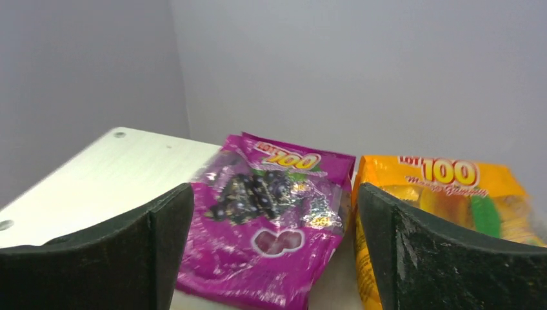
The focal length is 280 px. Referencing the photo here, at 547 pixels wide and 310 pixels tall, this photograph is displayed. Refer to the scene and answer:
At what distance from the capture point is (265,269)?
179mm

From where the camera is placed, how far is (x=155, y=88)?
67.0cm

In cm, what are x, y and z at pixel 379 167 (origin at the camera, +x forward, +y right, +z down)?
(24.9, 9.0, 0.7)

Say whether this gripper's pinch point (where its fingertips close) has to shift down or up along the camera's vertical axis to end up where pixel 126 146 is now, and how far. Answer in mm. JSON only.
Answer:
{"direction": "up", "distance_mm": 33}

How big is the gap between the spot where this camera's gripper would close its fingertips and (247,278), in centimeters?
6.7

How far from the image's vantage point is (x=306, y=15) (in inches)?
17.08

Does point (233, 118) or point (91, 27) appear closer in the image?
point (91, 27)

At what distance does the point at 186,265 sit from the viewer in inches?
7.19

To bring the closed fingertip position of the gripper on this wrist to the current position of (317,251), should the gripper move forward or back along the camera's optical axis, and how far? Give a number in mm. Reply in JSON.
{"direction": "forward", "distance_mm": 33}

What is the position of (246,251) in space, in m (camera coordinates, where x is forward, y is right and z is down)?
(0.193, -0.023, 0.063)

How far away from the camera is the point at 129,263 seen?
3.36 inches

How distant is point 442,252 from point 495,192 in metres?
0.204

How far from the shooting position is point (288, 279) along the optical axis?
0.168 meters

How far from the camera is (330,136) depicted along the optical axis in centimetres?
50.0

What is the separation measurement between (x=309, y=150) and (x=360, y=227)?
0.315ft

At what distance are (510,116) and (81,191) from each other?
488 millimetres

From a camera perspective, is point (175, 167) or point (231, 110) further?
point (231, 110)

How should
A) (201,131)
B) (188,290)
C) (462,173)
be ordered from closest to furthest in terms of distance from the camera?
(188,290) < (462,173) < (201,131)

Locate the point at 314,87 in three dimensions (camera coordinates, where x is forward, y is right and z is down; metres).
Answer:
(0.477, 0.061, -0.123)

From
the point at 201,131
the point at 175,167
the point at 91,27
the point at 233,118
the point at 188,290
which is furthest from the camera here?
the point at 201,131

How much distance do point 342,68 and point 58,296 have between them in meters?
0.433

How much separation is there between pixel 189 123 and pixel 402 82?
0.595m

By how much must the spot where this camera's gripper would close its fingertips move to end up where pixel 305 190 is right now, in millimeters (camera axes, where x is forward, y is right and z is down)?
(80, 23, 10)

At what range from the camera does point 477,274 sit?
6.1 cm

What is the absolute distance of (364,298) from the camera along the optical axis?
203mm

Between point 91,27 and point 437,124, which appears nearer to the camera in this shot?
point 437,124

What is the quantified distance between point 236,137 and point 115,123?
0.474 meters
